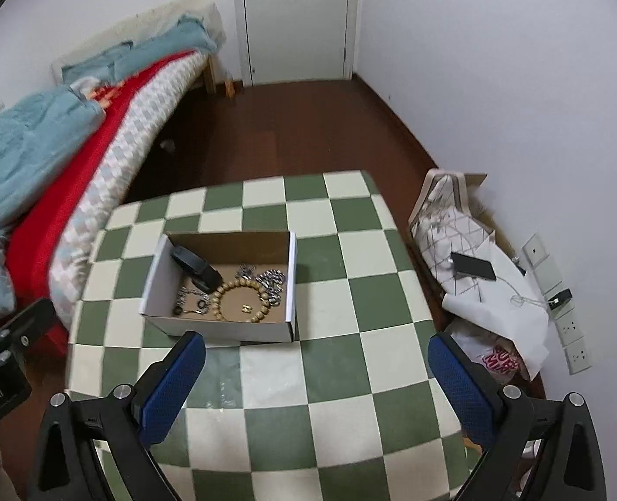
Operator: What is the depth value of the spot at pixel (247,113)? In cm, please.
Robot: Roughly 157.4 cm.
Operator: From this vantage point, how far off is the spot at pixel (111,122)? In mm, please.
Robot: Roughly 638 mm.
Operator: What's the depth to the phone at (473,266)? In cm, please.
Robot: Roughly 63.7 cm.
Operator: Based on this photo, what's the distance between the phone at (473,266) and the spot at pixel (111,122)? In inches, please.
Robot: Roughly 47.4 in.
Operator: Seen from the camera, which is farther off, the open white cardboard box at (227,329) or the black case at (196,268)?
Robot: The black case.
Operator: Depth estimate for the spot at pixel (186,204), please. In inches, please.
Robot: Roughly 17.8 in.
